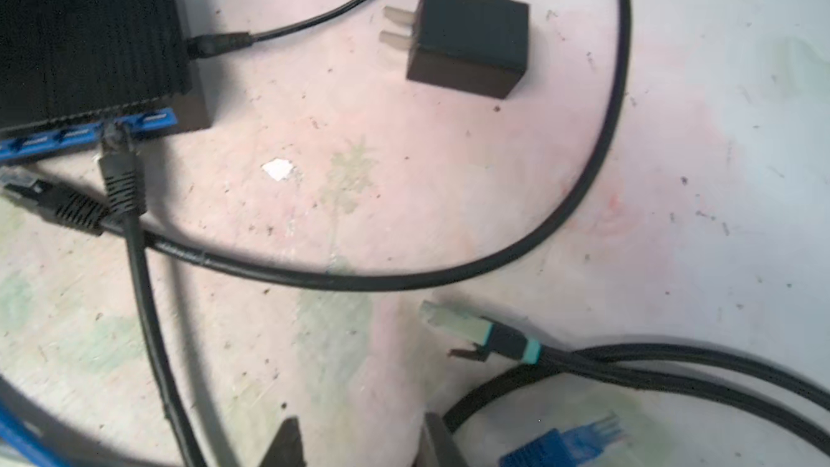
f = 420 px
Q1. Estimate depth: the plug @ 468,42. Answer in centimeters. Roughly is fine.
A1. About 18 cm.

Q2. what's the in-plane offset to the plug @ 468,42 from the tool tip's line
Answer in centimeters. Roughly is fine.
A2. Right: 5 cm; up: 6 cm.

